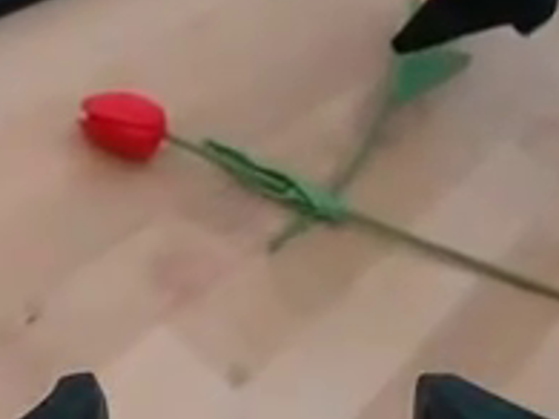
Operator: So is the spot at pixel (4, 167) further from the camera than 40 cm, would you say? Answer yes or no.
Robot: Yes
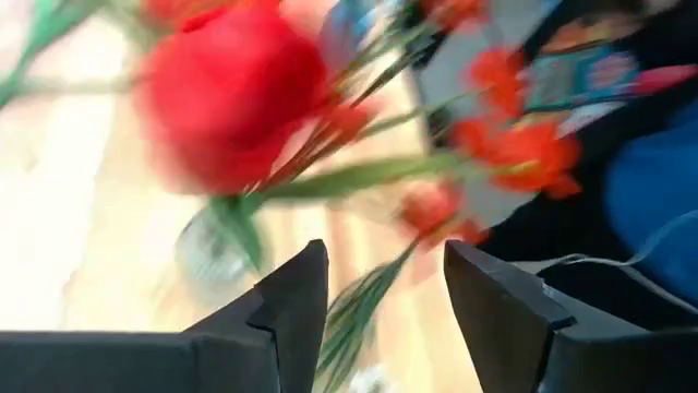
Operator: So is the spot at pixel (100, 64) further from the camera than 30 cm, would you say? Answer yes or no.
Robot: Yes
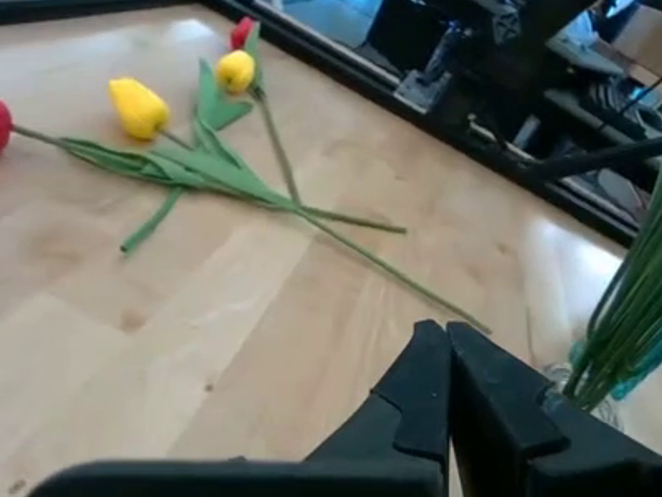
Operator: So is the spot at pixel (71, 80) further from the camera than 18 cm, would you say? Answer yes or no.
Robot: Yes
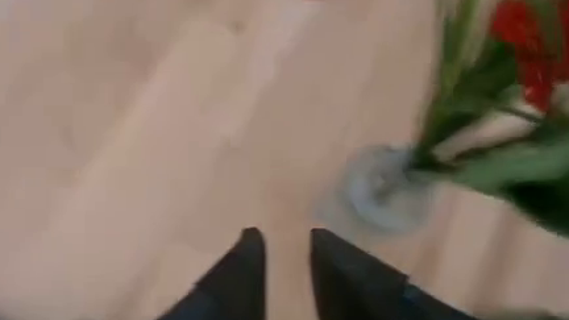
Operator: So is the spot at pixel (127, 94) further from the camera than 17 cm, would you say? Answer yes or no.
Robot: Yes
